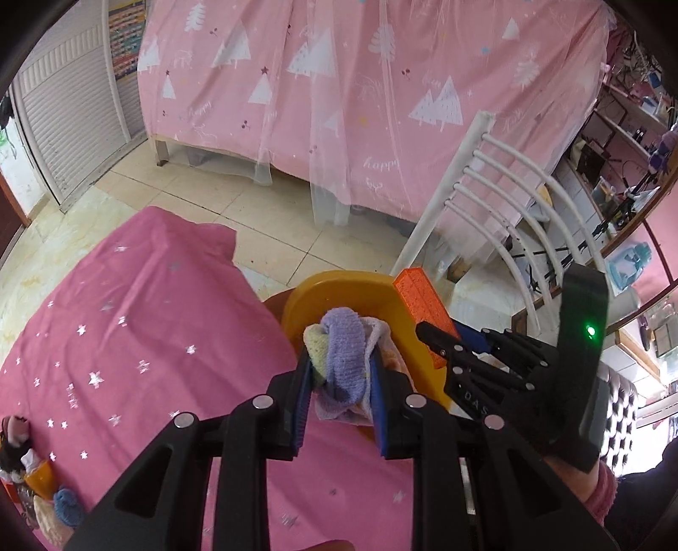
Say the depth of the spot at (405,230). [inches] The depth is 49.9 inches.
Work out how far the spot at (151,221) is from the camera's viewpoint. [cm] Close to 20.2 centimeters.
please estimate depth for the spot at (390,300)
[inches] The camera is 14.9 inches from the spot at (390,300).
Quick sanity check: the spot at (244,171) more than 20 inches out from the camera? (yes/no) Yes
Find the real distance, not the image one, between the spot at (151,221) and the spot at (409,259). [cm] 48.4 centimeters or so.
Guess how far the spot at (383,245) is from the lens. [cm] About 123.4 centimeters from the camera.
